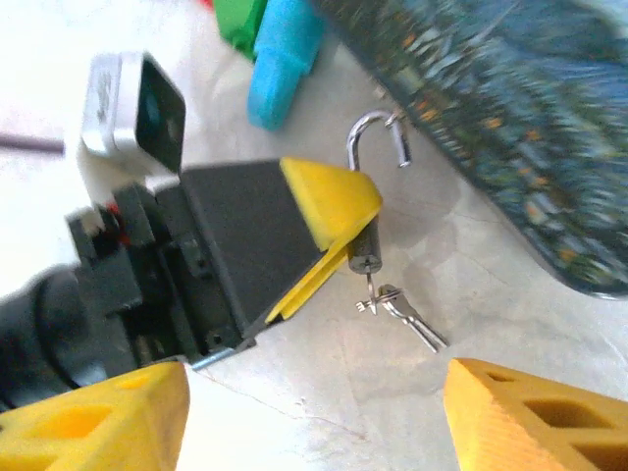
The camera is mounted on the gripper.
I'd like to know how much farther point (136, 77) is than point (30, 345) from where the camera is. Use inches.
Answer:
0.9 inches more distance.
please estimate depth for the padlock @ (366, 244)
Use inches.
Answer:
Around 6.0 inches.
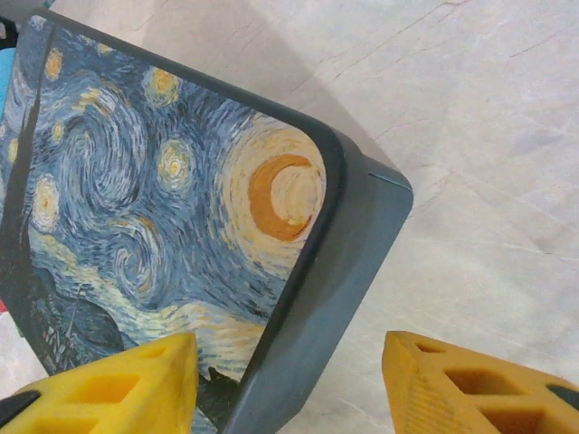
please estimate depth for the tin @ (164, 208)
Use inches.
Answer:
Around 4.2 inches.
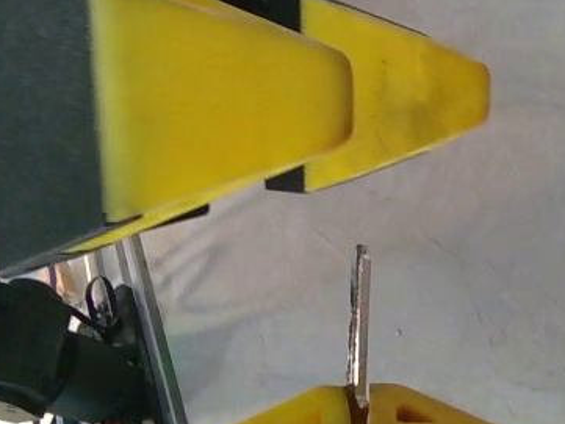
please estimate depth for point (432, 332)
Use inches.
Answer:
Around 14.5 inches.
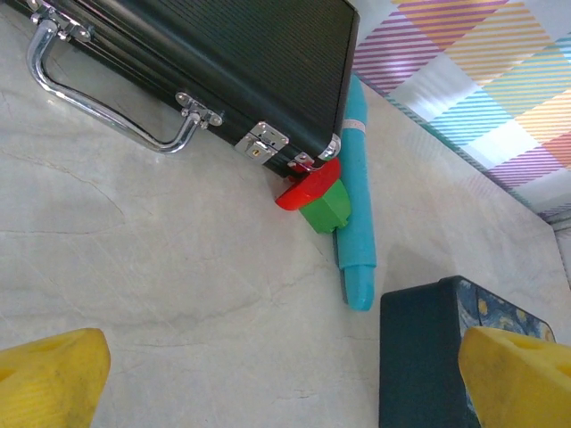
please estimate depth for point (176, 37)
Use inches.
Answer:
Around 8.3 inches.
